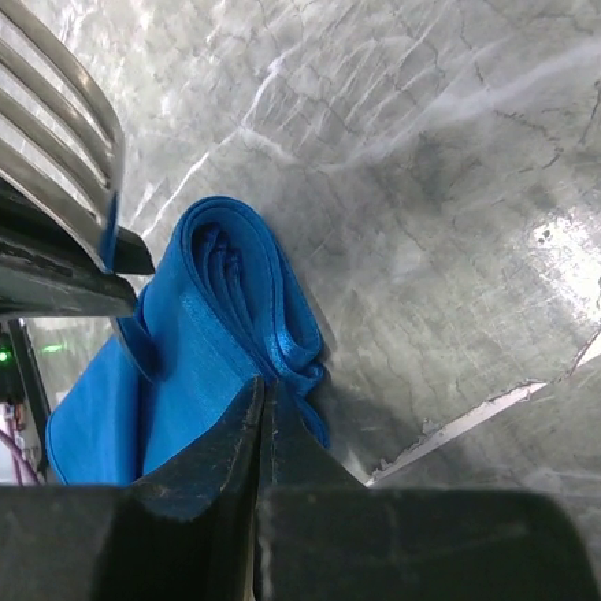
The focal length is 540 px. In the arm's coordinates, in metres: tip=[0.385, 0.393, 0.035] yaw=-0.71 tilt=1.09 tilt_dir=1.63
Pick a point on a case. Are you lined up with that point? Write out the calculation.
Case: at (234, 295)
Where the gripper would land if lowered straight down: (309, 383)
Error right in the picture ≈ -0.023 m
Error up in the picture ≈ 0.024 m
Picture right, in the arm's axes = (cos(yaw), sin(yaw)) = (cos(-0.71), sin(-0.71)) = (0.758, -0.652)
Picture up, in the arm's axes = (-sin(yaw), cos(yaw)) = (0.652, 0.758)
Move = error right × picture right + error up × picture up = -0.023 × (0.758, -0.652) + 0.024 × (0.652, 0.758) = (-0.002, 0.033) m
Goal = tip + move = (0.385, 0.393) + (-0.002, 0.033) = (0.383, 0.426) m
Length of the move = √((-0.002)² + 0.033²) = 0.033 m
Lined up (within 0.02 m)? 0.033 ≥ 0.02, so no
